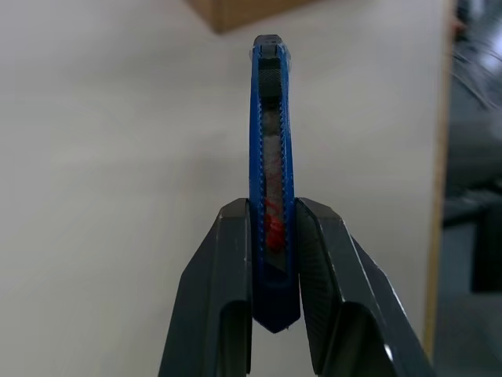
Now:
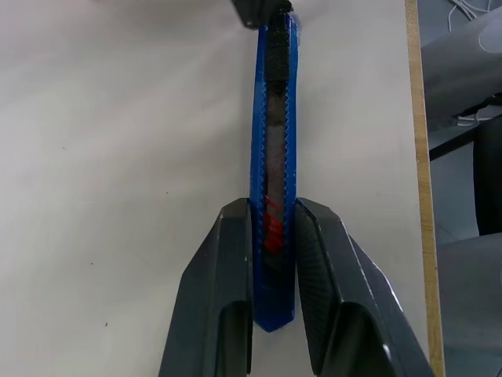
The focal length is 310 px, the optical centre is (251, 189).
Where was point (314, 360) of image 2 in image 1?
on the gripper
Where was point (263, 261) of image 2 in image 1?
moved
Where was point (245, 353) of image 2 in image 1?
on the gripper
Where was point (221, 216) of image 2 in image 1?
on the gripper
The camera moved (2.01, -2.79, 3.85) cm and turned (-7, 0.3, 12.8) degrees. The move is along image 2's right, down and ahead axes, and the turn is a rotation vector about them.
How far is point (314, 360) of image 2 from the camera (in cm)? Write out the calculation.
Same point in image 1: it moves with the camera, so can't triangulate
Depth ≈ 7.0 cm
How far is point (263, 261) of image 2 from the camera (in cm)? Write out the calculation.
Same point in image 1: it moved, so can't triangulate
Depth ≈ 8.9 cm
